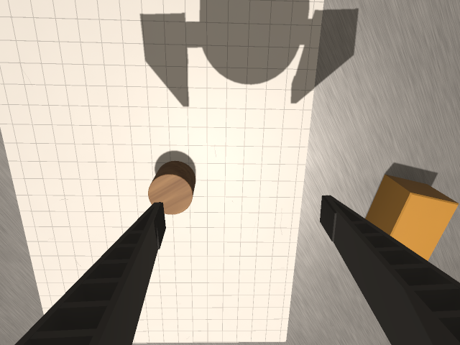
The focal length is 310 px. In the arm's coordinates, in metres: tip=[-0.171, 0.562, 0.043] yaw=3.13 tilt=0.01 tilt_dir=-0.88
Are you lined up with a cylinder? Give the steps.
Cylinder: at (173, 187)
Spot straight below the gripper: (232, 143)
Error right in the picture ≈ -0.052 m
Error up in the picture ≈ -0.027 m
Picture right, in the arm's axes = (cos(yaw), sin(yaw)) = (cos(3.13), sin(3.13)) = (-1.000, 0.012)
Picture up, in the arm's axes = (-sin(yaw), cos(yaw)) = (-0.012, -1.000)
Move = error right · picture right + error up · picture up = -0.052 · (-1.000, 0.012) + (-0.027) · (-0.012, -1.000) = (0.052, 0.026) m
New position = tip + move = (-0.171, 0.562) + (0.052, 0.026) = (-0.119, 0.588) m
Length of the move = √(0.052² + 0.026²) = 0.058 m
Lined up (within 0.02 m)? 0.058 ≥ 0.02, so no
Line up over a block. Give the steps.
Block: at (411, 213)
Spot straight below the gripper: (232, 143)
Error right in the picture ≈ 0.152 m
Error up in the picture ≈ -0.056 m
Picture right, in the arm's axes = (cos(yaw), sin(yaw)) = (cos(3.13), sin(3.13)) = (-1.000, 0.012)
Picture up, in the arm's axes = (-sin(yaw), cos(yaw)) = (-0.012, -1.000)
Move = error right · picture right + error up · picture up = 0.152 · (-1.000, 0.012) + (-0.056) · (-0.012, -1.000) = (-0.151, 0.058) m
New position = tip + move = (-0.171, 0.562) + (-0.151, 0.058) = (-0.322, 0.620) m
Length of the move = √((-0.151)² + 0.058²) = 0.162 m
Lined up before moving (within 0.02 m)? 0.162 ≥ 0.02, so no
